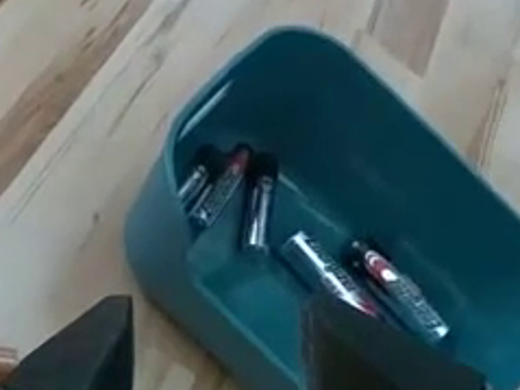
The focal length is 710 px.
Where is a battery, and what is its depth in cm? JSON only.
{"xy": [399, 288], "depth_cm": 27.8}
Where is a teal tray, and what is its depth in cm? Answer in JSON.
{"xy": [379, 181], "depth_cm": 27.0}
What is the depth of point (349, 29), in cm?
35.6
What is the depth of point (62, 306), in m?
0.231
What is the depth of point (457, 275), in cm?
27.8
